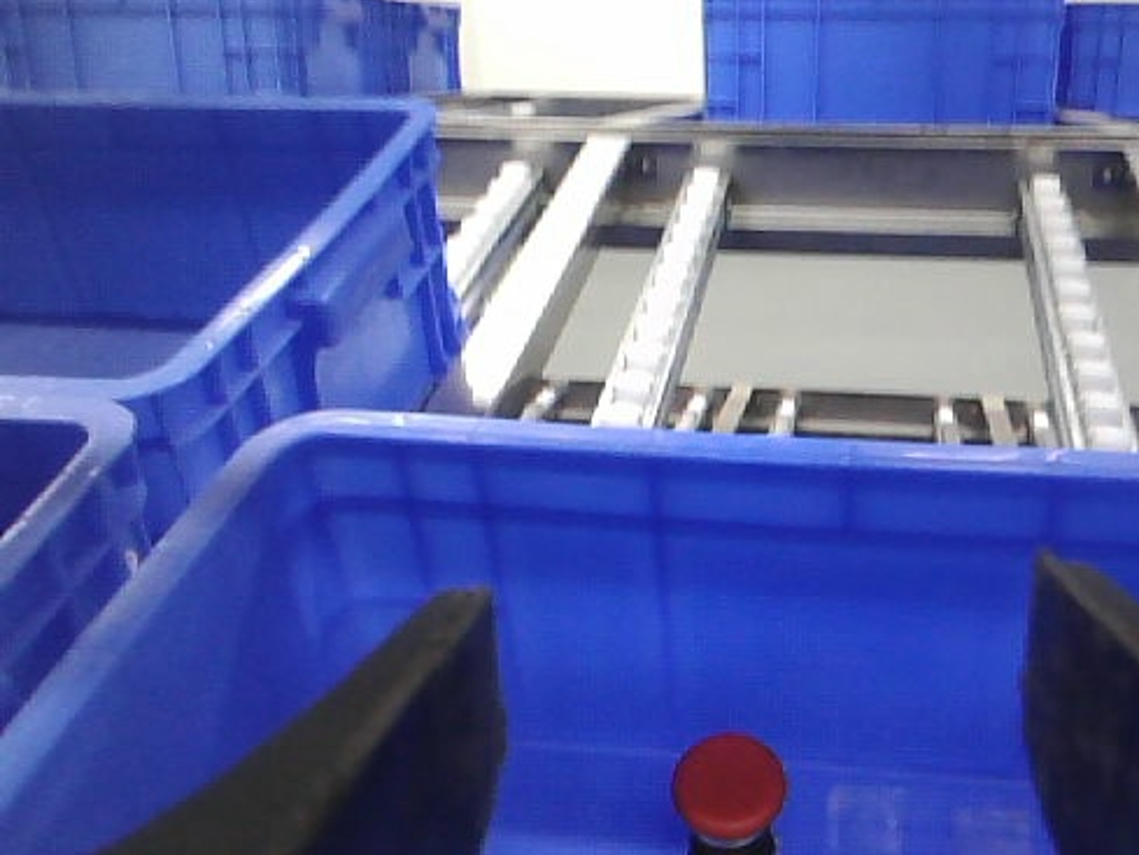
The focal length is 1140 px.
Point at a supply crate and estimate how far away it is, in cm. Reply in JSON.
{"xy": [71, 471], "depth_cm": 40.0}
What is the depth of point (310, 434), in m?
0.42
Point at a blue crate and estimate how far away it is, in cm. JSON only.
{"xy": [842, 57], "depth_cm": 139.5}
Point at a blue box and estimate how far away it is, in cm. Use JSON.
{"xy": [224, 266], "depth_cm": 77.3}
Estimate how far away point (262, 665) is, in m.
0.40
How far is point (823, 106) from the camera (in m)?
1.42
